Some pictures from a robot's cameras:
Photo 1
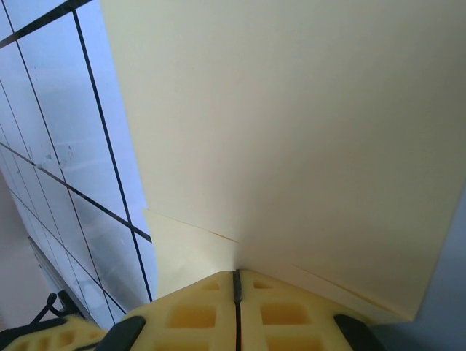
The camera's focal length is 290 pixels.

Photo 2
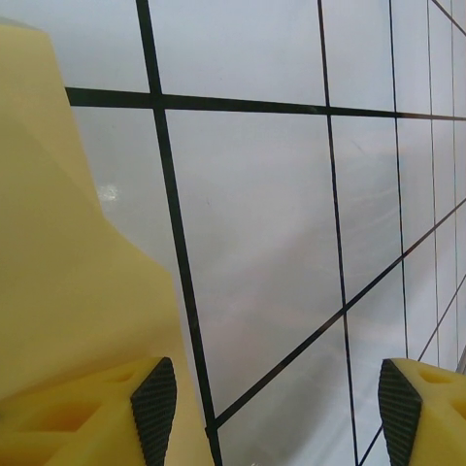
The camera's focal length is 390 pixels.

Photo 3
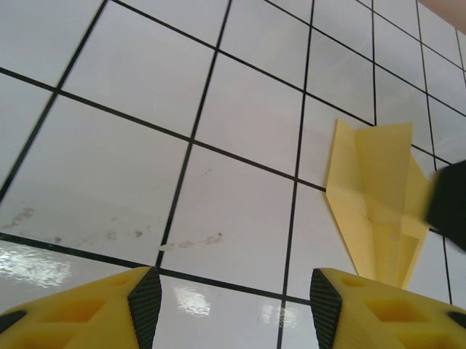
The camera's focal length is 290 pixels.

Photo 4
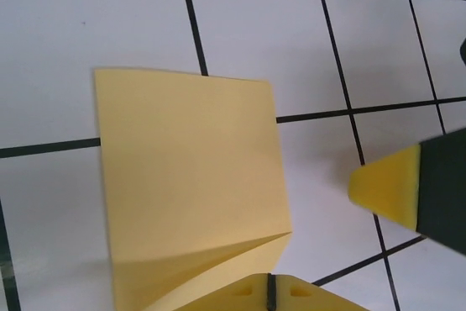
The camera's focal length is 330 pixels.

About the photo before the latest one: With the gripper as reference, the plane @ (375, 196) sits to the right.
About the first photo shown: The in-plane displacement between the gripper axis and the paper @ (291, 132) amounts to 0 inches right and 2 inches up.
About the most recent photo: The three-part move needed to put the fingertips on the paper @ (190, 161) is 2 inches left, 0 inches up and 3 inches forward.
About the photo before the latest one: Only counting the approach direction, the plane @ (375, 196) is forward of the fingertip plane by 7 inches.
